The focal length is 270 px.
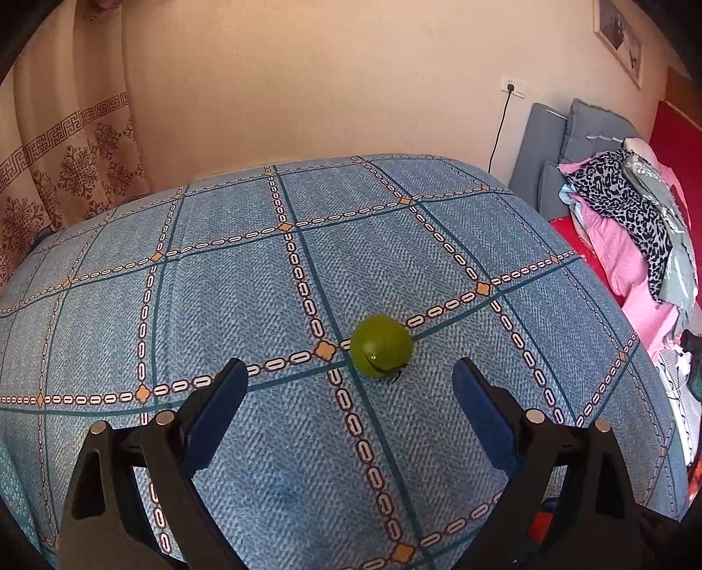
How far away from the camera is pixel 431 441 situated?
0.125 meters

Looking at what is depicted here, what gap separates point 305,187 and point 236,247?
0.117m

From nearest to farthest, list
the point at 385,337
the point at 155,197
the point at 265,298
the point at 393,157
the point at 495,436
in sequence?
1. the point at 495,436
2. the point at 385,337
3. the point at 265,298
4. the point at 155,197
5. the point at 393,157

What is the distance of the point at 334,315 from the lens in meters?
0.175

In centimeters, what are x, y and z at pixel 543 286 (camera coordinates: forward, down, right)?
(19.6, -0.1, 17.6)

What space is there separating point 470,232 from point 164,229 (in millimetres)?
309

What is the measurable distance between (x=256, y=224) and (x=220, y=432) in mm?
200

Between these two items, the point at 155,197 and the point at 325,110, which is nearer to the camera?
the point at 155,197

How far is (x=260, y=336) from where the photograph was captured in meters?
0.161

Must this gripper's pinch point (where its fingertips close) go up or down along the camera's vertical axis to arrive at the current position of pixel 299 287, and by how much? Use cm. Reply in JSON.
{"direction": "up", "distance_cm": 3.4}

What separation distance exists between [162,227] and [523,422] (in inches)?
12.68

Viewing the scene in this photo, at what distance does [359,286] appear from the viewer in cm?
19.2

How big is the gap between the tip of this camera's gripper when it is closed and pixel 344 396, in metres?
0.028

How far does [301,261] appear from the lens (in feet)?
0.672

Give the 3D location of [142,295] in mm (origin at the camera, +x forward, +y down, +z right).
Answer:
(172, 6, -165)

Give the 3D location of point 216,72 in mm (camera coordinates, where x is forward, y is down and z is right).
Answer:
(568, -677, -412)

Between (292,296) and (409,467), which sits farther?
(292,296)

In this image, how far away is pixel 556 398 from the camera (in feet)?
0.429

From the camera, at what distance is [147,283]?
0.589ft

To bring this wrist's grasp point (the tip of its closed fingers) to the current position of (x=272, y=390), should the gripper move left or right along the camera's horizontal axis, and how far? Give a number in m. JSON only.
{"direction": "left", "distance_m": 0.042}

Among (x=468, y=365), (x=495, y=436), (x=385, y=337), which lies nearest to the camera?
(x=495, y=436)

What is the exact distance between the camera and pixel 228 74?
1.934 ft

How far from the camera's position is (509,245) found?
0.226 metres

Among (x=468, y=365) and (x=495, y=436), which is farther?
(x=468, y=365)

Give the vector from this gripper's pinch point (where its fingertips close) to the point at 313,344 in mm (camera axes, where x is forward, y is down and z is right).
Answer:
(30, 0, -21)

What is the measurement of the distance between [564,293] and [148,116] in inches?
43.56

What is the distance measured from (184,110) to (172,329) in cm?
87.0
